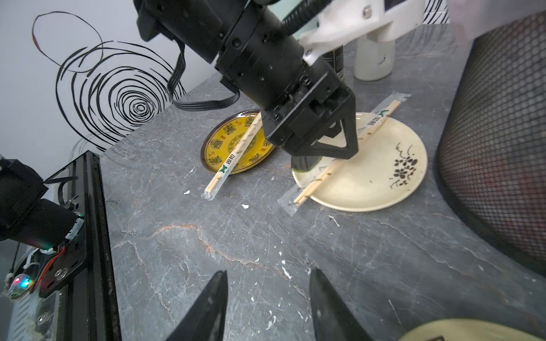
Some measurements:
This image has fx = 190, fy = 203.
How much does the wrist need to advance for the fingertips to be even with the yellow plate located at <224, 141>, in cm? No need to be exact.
29 cm.

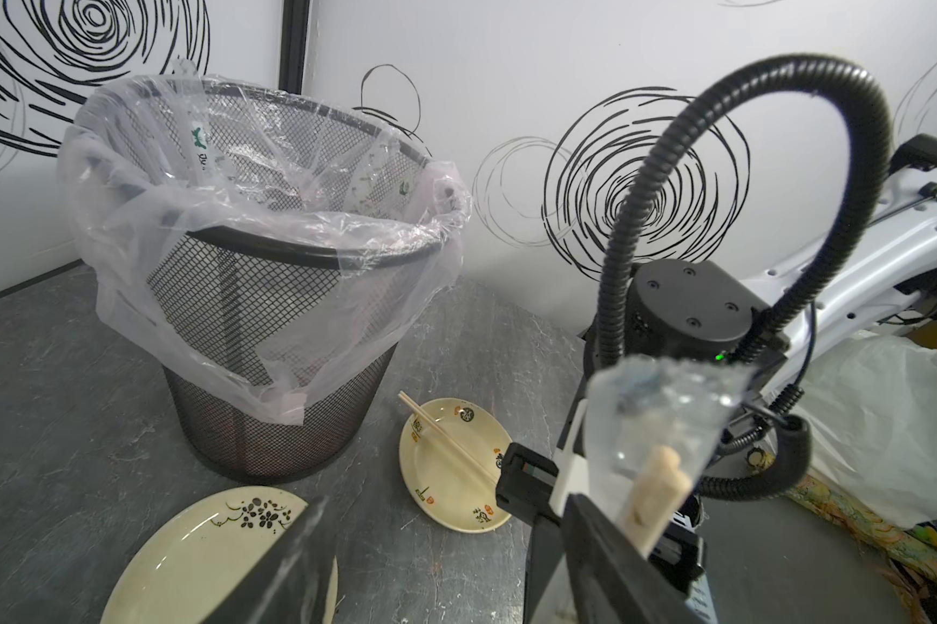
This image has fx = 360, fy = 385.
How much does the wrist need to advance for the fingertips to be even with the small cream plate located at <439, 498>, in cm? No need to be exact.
20 cm.

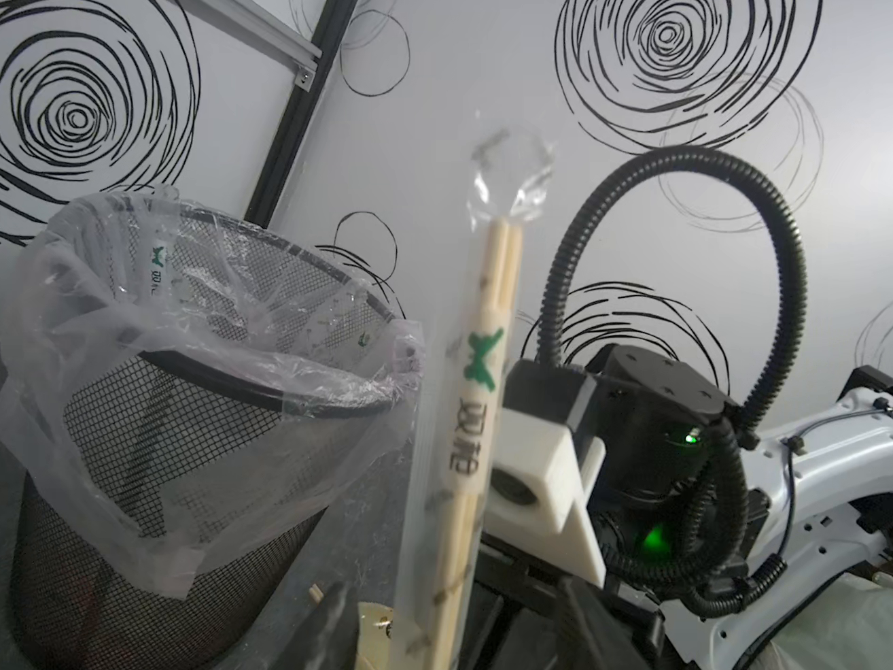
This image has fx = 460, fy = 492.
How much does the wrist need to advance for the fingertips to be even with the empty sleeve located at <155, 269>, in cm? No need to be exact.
25 cm.

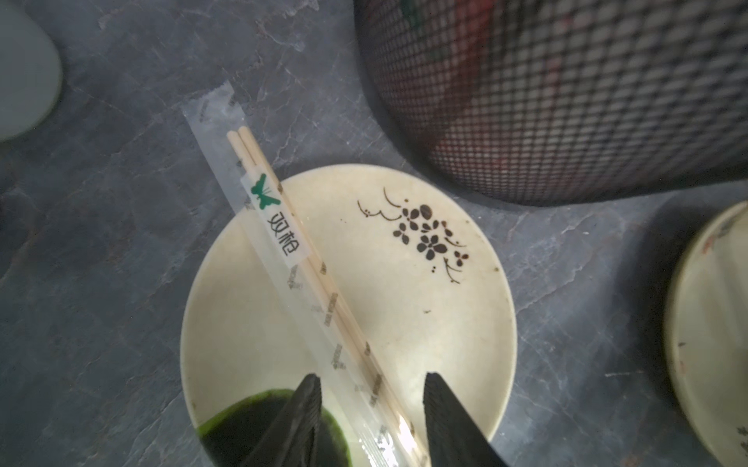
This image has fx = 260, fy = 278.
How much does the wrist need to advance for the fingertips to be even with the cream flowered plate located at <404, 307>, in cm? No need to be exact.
4 cm.

